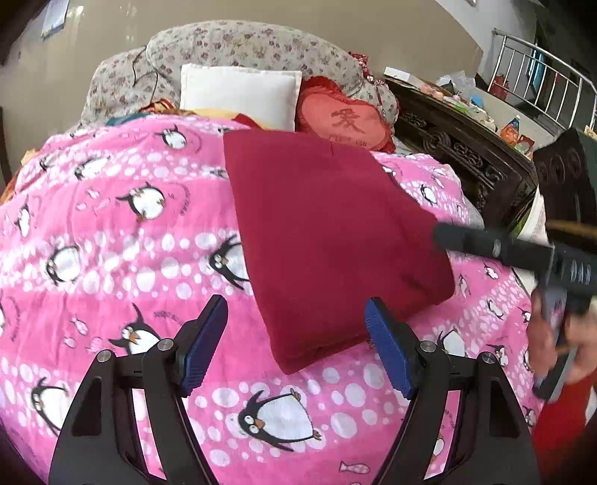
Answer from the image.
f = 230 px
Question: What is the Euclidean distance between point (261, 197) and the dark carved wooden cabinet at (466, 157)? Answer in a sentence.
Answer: I'd say 1.053 metres.

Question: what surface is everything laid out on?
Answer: A bed covered with a pink sheet printed with penguins and pale dots.

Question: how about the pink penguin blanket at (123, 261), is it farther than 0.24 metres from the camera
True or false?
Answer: false

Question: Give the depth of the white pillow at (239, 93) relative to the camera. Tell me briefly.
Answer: Roughly 0.560 metres from the viewpoint.

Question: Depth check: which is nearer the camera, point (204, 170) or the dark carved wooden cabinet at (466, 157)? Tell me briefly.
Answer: Point (204, 170), I think.

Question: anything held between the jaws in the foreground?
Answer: No, they're open and empty

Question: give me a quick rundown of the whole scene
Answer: A dark red folded cloth lies on a bed with a pink penguin-print cover, with a white pillow and a red heart-shaped cushion behind it. A dark carved wooden cabinet with clutter on top stands at the right, near a metal railing. Open gripper jaws are in the foreground, and a person's hand holds another black device at the right edge.

